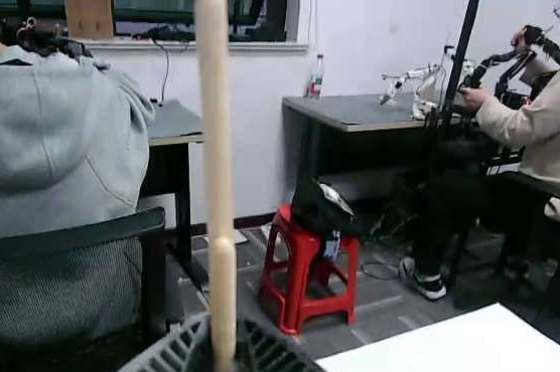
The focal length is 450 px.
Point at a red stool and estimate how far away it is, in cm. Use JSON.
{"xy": [303, 244], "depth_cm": 158.1}
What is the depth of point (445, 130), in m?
1.951
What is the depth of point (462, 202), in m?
1.777
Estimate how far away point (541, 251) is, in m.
1.629
